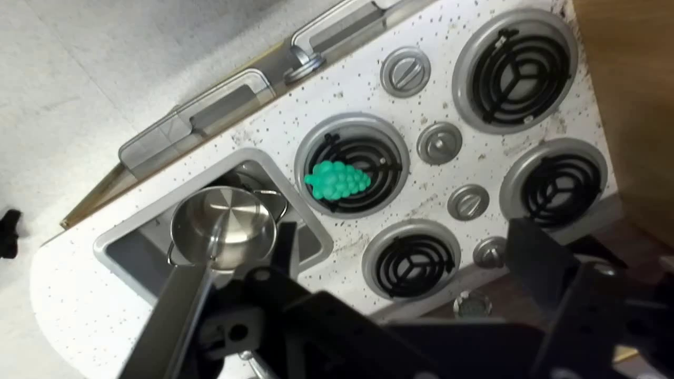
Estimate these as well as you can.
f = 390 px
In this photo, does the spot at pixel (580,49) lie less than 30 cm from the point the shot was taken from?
No.
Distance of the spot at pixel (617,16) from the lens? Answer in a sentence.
The spot at pixel (617,16) is at a depth of 35.2 cm.
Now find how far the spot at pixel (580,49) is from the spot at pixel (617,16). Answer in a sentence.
The real-world distance between the spot at pixel (617,16) and the spot at pixel (580,49) is approximately 6.7 cm.
